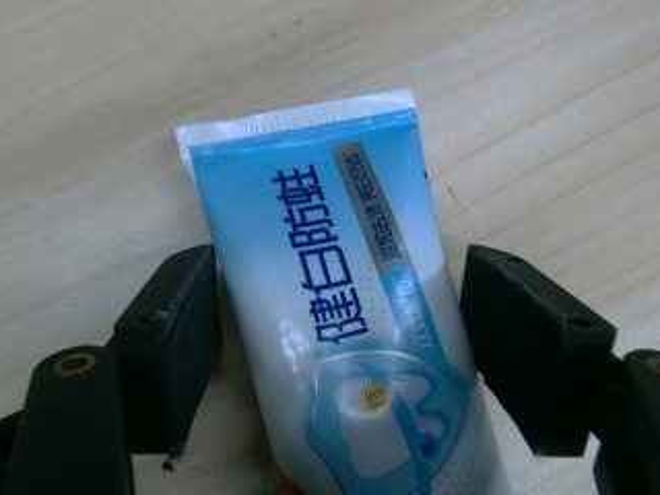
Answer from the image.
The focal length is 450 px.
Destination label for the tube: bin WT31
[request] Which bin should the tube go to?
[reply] The tube should go to bin WT31.
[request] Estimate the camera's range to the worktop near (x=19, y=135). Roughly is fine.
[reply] 12 cm
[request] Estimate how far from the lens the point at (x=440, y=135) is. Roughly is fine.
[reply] 12 cm
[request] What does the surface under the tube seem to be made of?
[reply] It seems to be made of light wood or a wood-look material.
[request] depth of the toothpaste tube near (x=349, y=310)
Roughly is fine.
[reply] 10 cm
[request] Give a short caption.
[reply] Blue and white toothpaste tube between black gripper fingers
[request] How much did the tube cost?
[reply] The photo can't tell me what the tube cost.
